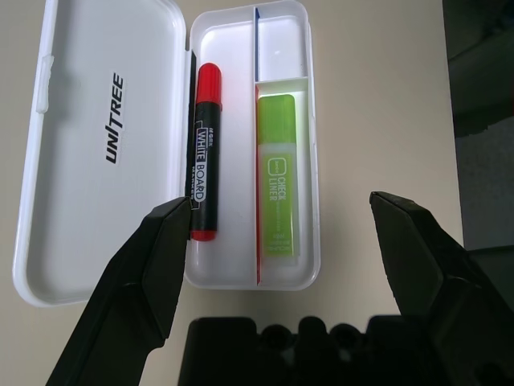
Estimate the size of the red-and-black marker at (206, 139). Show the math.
True size ≈ 12.5 cm
Edge pixels: (203, 241), (209, 63)
Size in the image = √((209 − 203)² + (241 − 63)²) = 178 px
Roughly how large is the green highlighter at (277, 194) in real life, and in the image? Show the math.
True size ≈ 11.1 cm
Edge pixels: (275, 96), (280, 263)
Size in the image = √((280 − 275)² + (263 − 96)²) = 167 px
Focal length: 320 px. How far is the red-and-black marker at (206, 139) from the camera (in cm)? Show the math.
Depth = focal length × true size ÷ size in the image = 320 × 12.5 ÷ 178 = 22.5 cm
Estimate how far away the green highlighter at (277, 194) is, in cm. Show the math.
Depth = focal length × true size ÷ size in the image = 320 × 11.1 ÷ 167 = 21.3 cm
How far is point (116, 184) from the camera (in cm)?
17.7
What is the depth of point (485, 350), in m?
0.065
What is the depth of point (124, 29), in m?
0.191
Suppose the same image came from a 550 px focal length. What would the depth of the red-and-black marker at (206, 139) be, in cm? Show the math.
Depth = focal length × true size ÷ size in the image = 550 × 12.5 ÷ 178 = 38.6 cm
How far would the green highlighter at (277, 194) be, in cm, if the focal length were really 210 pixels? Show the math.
Depth = focal length × true size ÷ size in the image = 210 × 11.1 ÷ 167 = 14.0 cm
